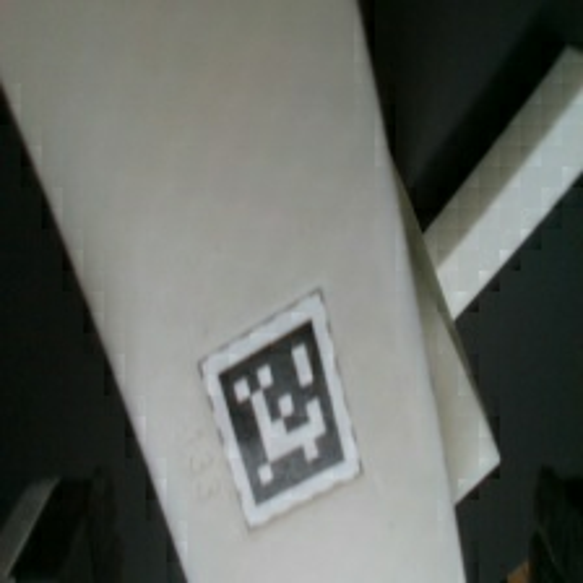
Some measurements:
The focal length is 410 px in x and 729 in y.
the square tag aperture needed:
2.5 centimetres
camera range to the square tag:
8.2 centimetres
